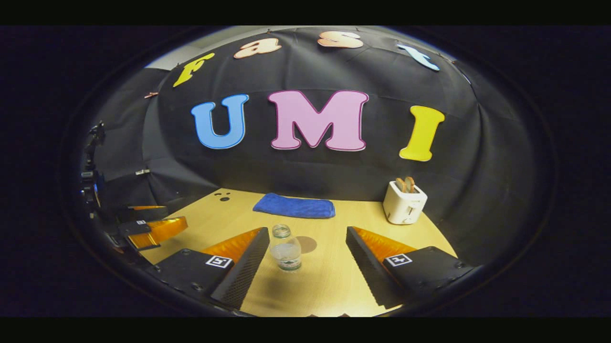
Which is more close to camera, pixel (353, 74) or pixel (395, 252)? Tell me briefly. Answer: I'd say pixel (395, 252).
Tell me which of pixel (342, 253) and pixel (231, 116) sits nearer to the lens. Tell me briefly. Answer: Going with pixel (342, 253).
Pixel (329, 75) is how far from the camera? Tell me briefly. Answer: About 0.432 metres from the camera.
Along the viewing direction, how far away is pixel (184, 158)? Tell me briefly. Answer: Maybe 0.591 metres.
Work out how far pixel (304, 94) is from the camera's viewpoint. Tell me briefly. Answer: It's roughly 0.487 metres from the lens.
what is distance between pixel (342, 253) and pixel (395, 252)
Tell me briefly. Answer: About 0.400 metres apart.
